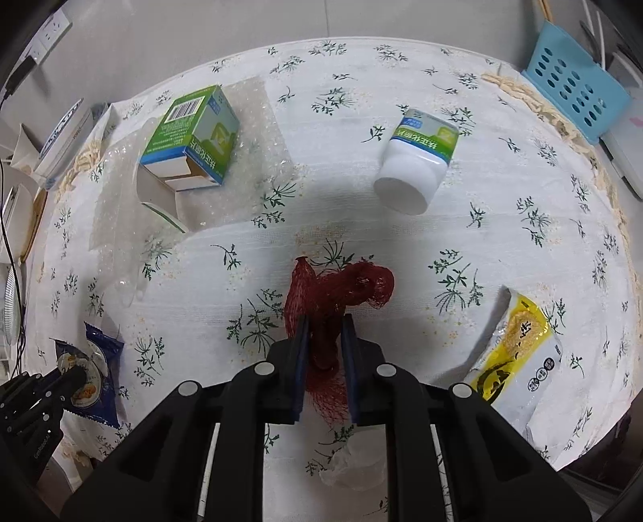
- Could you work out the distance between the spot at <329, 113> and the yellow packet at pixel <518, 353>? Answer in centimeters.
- 24.0 centimeters
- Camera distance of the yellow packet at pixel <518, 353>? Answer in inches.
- 4.6 inches
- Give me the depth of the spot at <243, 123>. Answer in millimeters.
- 199 millimeters
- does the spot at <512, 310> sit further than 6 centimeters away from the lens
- yes
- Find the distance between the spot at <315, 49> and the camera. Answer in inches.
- 9.0 inches
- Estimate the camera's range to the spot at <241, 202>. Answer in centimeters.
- 17.3 centimeters
